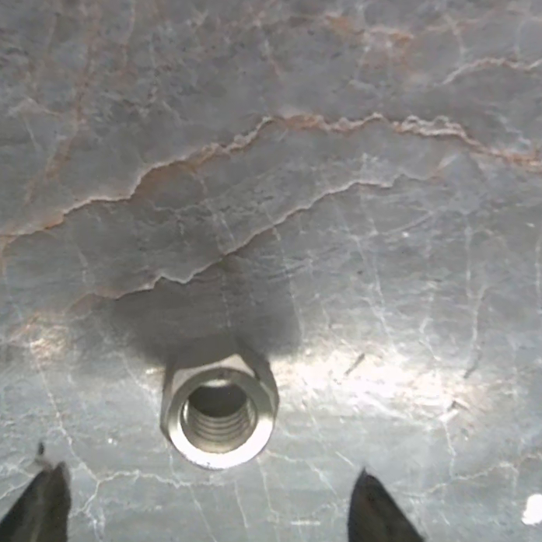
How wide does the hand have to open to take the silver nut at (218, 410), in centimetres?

Around 2.6 cm, I'd say.

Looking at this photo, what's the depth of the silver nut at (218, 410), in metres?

Its depth is about 0.119 m.

